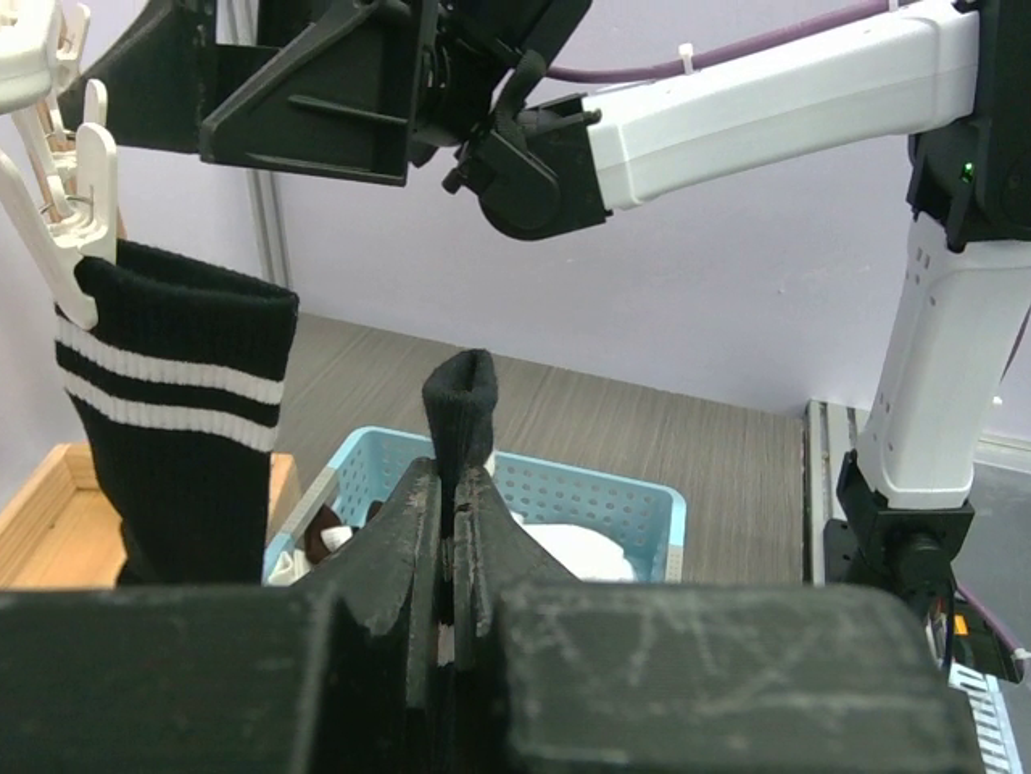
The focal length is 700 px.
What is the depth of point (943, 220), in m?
0.376
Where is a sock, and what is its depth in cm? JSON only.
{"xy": [467, 423], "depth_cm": 12.6}
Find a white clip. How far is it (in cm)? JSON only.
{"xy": [70, 241], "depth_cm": 18.3}
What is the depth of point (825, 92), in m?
0.334
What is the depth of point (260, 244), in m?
0.968
